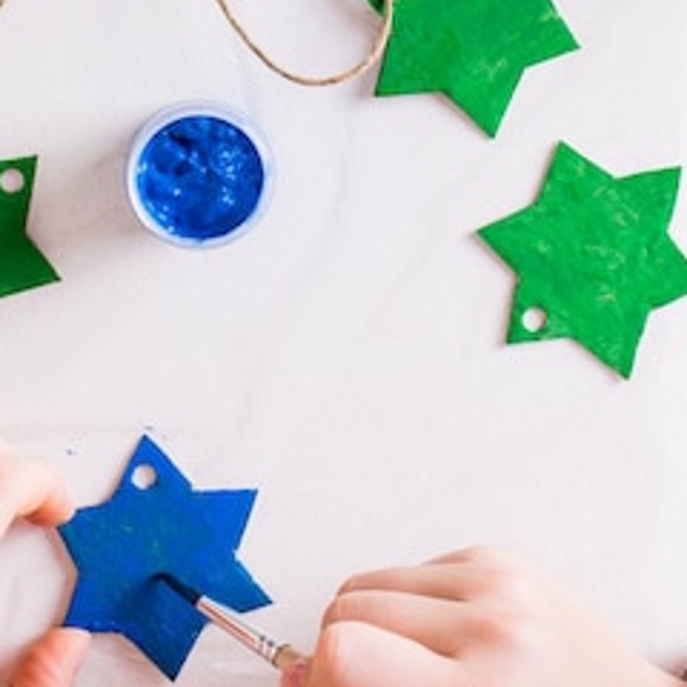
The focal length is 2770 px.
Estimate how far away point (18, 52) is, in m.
0.631
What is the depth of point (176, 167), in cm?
62.2
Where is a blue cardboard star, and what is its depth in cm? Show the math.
Location: (156, 551)
Opposite edges: (133, 642), (181, 473)
Size in the image = √((181 - 133)² + (642 - 473)²) = 176 px
Real size ≈ 3.9 cm
Depth = focal length × real size / size in the image = 2770 × 3.9 / 176 = 61.4 cm
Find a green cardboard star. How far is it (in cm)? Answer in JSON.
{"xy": [468, 12], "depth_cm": 62.8}
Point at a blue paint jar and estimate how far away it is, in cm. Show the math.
Location: (198, 176)
Opposite edges: (133, 201), (267, 147)
Size in the image = √((267 - 133)² + (201 - 147)²) = 144 px
Real size ≈ 3.2 cm
Depth = focal length × real size / size in the image = 2770 × 3.2 / 144 = 61.6 cm
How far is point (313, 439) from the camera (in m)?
0.625
